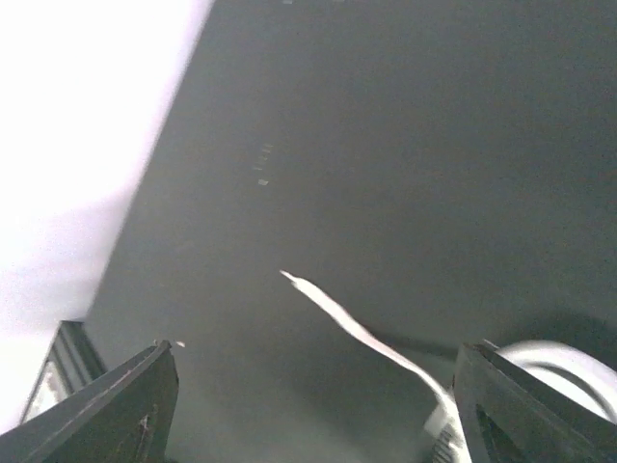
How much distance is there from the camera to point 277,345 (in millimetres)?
330

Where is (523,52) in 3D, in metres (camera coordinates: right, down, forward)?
(0.148, -0.121, 0.251)

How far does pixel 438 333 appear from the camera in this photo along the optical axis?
24.6 cm

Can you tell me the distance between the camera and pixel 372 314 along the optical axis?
10.99 inches

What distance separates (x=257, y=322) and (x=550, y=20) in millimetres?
321

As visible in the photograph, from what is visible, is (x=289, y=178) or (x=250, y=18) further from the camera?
(x=250, y=18)

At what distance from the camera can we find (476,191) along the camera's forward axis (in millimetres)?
251

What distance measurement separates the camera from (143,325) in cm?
47.6

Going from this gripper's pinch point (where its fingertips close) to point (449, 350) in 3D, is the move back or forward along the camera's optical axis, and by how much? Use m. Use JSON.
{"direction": "forward", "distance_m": 0.144}

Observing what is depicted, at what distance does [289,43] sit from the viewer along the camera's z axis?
1.370 ft

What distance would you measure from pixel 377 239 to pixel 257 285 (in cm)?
13.1

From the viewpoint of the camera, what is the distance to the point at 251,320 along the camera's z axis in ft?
1.173

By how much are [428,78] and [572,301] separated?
18.9cm

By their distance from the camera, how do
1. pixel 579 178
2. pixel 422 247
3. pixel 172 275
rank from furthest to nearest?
pixel 172 275, pixel 422 247, pixel 579 178

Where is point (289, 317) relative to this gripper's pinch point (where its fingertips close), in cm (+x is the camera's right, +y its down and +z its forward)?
(-1.6, 4.1, 23.3)

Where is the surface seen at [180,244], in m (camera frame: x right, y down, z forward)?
(-0.152, 0.014, 0.463)

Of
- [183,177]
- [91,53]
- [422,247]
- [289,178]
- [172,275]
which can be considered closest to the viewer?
[422,247]

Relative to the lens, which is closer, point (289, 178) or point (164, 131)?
point (289, 178)

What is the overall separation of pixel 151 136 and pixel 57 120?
13.9cm

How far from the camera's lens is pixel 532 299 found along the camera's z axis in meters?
0.217

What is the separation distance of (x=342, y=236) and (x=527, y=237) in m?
0.135

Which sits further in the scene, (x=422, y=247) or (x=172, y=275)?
(x=172, y=275)

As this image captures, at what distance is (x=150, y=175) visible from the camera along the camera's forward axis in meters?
0.558

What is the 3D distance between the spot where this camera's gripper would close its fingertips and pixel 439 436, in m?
0.148

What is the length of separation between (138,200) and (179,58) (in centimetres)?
25.6

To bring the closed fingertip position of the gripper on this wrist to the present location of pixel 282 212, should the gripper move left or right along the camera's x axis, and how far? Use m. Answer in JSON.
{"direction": "left", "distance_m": 0.024}

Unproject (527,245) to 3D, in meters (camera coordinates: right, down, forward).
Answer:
(0.134, 0.008, 0.225)
